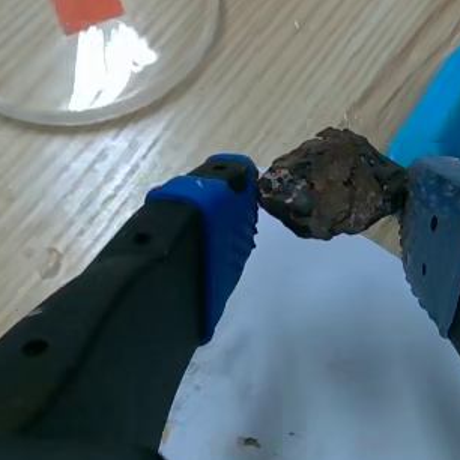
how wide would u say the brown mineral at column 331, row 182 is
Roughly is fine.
3 cm
